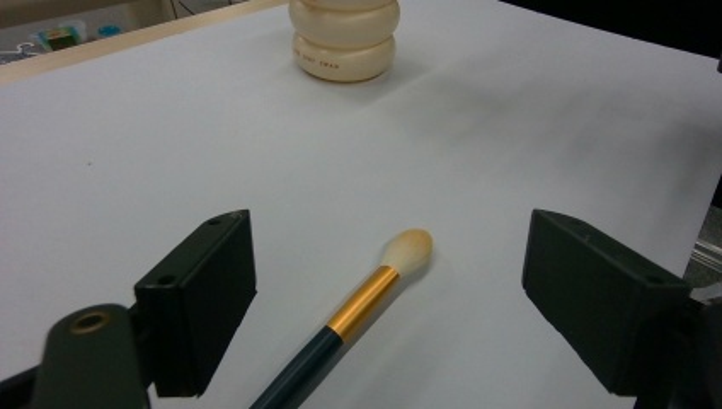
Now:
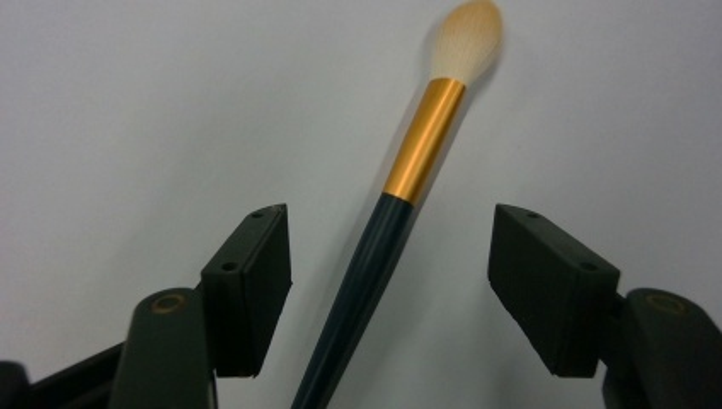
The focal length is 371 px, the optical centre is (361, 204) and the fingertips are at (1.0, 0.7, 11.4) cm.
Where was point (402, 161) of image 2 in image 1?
[344, 310]
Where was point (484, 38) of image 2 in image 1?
[417, 250]
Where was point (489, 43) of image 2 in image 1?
[420, 253]
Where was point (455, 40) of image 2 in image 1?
[399, 246]
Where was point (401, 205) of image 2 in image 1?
[334, 337]
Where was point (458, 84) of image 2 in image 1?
[395, 272]
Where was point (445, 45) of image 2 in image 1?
[393, 247]
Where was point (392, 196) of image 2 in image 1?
[330, 329]
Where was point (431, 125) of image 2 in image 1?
[370, 292]
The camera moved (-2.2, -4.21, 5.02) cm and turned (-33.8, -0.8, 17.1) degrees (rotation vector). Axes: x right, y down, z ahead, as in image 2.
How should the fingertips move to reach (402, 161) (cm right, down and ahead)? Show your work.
Match in image 1: (344, 310)
Lens distortion: small
Corrected for the turn = (344, 310) rotated by (33.8, 0.8, -17.1) degrees = (348, 87)
Parallax in y = 87 - 161 = -74 px
Pixels from centre = 87 - 204 = -117 px
Depth = (focal length × move down - pixels from centre × move ahead) / parallax = (371 × (-4.21) - (-117) × 5.02) / (-74) = (-1561.91 - (-587.34)) / (-74) = -974.57 / (-74) = 13.2 cm
Right of the camera = (x - centre x) × depth / focal length = (402 - 361) × 13.2 / 371 = 1.5 cm
Down from the camera = (y - centre y) × depth / focal length = (161 - 204) × 13.2 / 371 = -1.5 cm
Offset = (right, down, depth) - fingertips = (1.5, -1.5, 13.2) - (1.0, 0.7, 11.4) = (0.5, -2.2, 1.8) cm
Would the fingertips close on that exact spot? no
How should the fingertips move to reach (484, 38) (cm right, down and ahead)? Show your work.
Match in image 1: (417, 250)
Lens distortion: small
Corrected for the turn = (417, 250) rotated by (33.8, 0.8, -17.1) degrees = (406, -3)
Parallax in x = 406 - 484 = -78 px
Pixels from centre = 406 - 361 = 45 px
Depth = (focal length × move right - pixels from centre × move ahead) / parallax = (371 × (-2.2) - 45 × 5.02) / (-78) = (-816.2 - 225.9) / (-78) = -1042.1 / (-78) = 13.4 cm
Right of the camera = (x - centre x) × depth / focal length = (484 - 361) × 13.4 / 371 = 4.4 cm
Down from the camera = (y - centre y) × depth / focal length = (38 - 204) × 13.4 / 371 = -6.0 cm
Offset = (right, down, depth) - fingertips = (4.4, -6.0, 13.4) - (1.0, 0.7, 11.4) = (3.4, -6.7, 2.0) cm
Would the fingertips close on that exact spot? no
